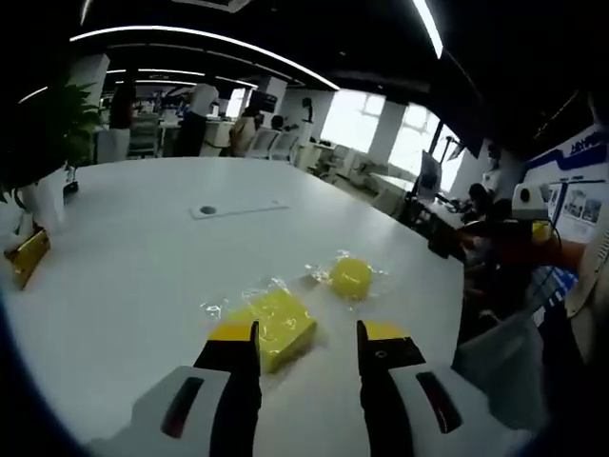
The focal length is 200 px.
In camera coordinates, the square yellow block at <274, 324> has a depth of 20.3 cm.
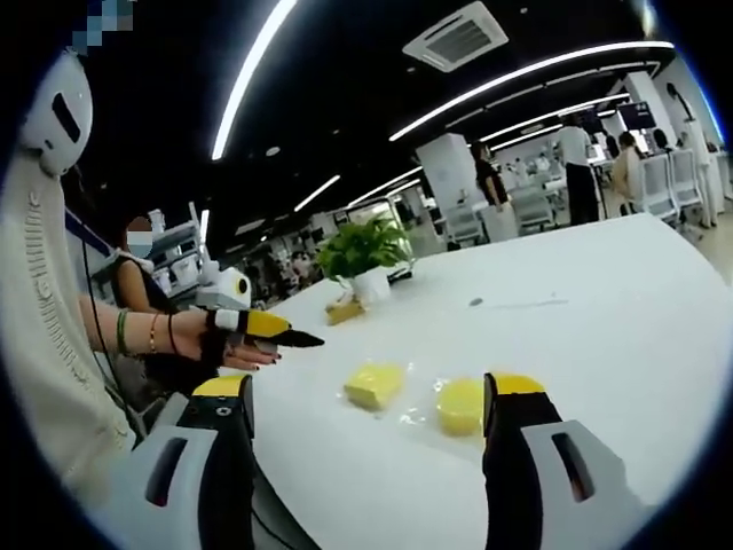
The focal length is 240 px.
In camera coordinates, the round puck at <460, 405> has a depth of 25.2 cm.
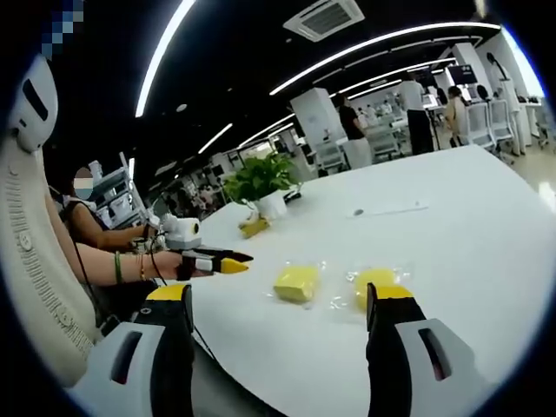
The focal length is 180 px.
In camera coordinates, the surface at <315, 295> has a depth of 35.5 cm.
